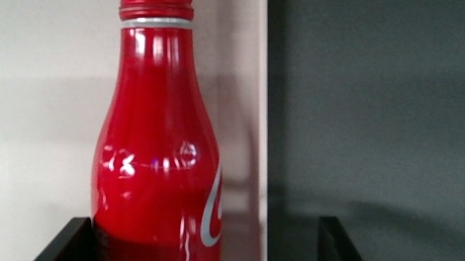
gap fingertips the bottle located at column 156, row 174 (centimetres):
4.0
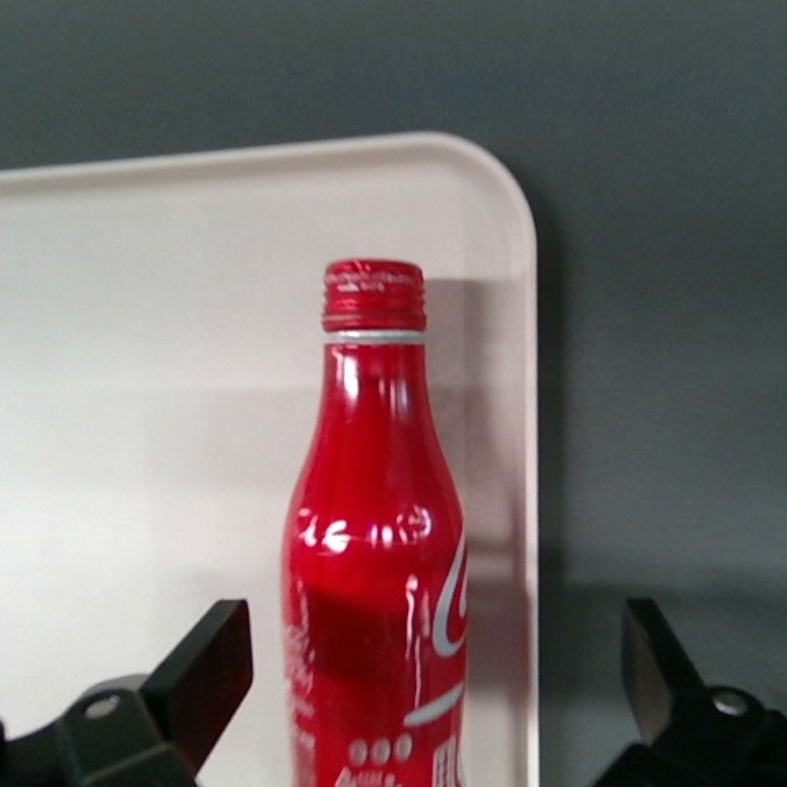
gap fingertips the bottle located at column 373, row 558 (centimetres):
1.9
